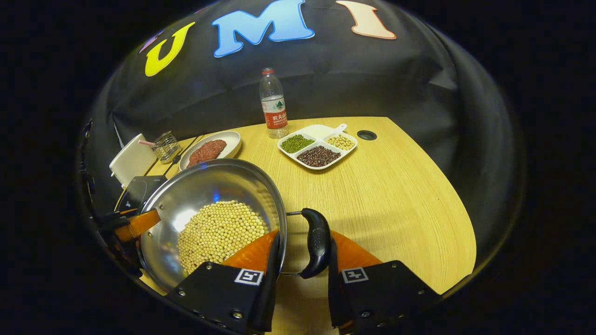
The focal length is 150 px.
closest to cam between the pot seen at column 209, row 186 and the spot at column 243, row 240?
Options: the spot at column 243, row 240 | the pot seen at column 209, row 186
Answer:
the spot at column 243, row 240
hey which is further back, the spot at column 284, row 195 or the spot at column 299, row 85
Options: the spot at column 299, row 85 | the spot at column 284, row 195
Answer:
the spot at column 299, row 85
Could you estimate how much farther the spot at column 250, row 77 is from the camera than the spot at column 186, row 211?
Options: 17.5 centimetres | 12.2 centimetres
Answer:
17.5 centimetres
